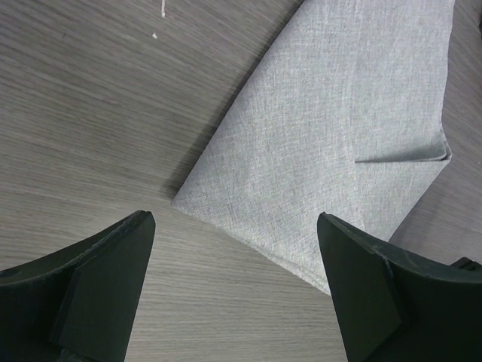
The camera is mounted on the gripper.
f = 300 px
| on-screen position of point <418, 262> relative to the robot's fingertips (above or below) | Below. |
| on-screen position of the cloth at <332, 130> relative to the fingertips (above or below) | Above. |
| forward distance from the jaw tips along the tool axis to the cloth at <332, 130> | 12.3 cm. |
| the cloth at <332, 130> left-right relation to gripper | Right. |
